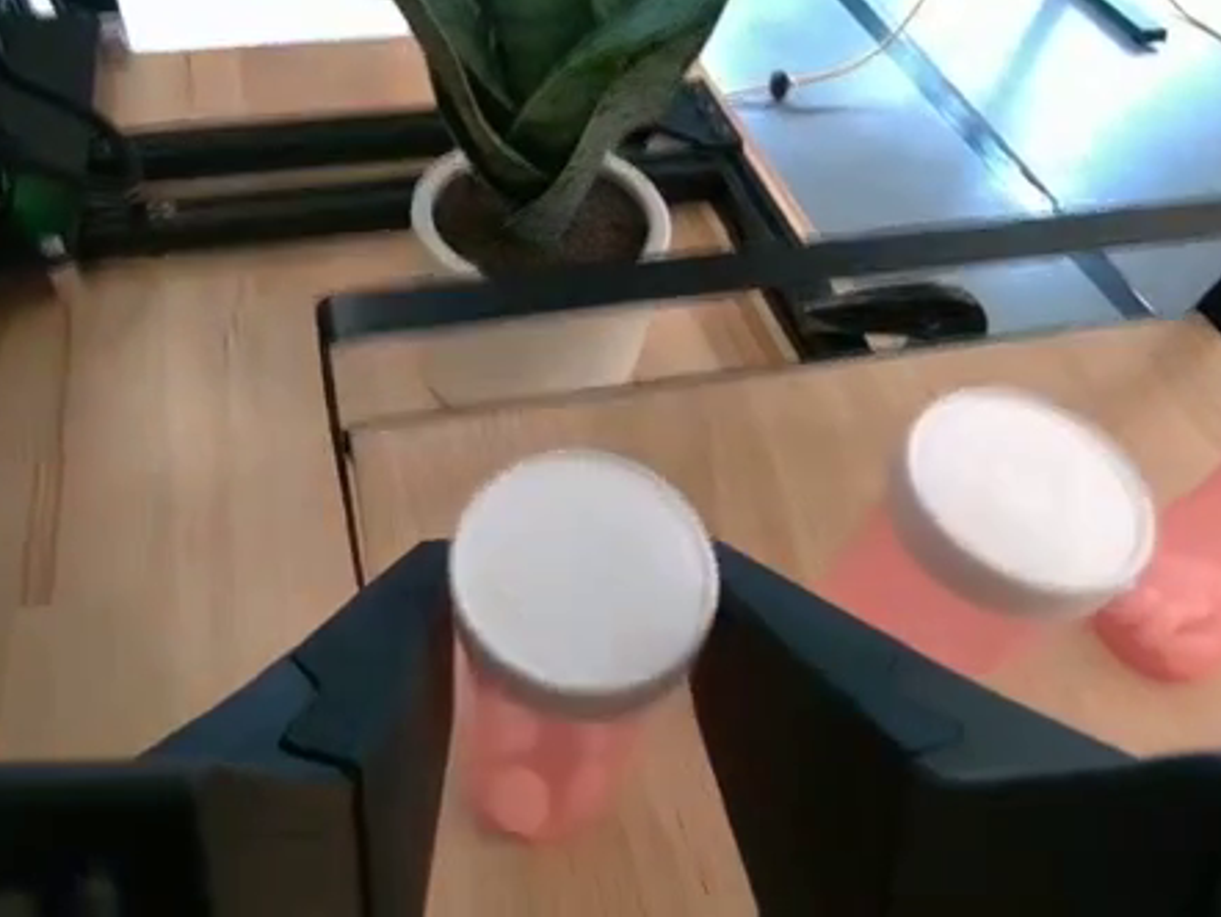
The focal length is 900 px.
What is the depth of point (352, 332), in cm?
14.5
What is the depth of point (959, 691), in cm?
6.7
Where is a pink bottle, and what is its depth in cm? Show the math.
Pixel: (584, 562)
Edge pixels: (462, 650), (702, 639)
Size in the image = √((702 − 462)² + (650 − 639)²) = 240 px
Actual size ≈ 2.3 cm
Distance from the camera = focal length × actual size ÷ size in the image = 900 × 2.3 ÷ 240 = 8.6 cm
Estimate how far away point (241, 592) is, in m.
0.308
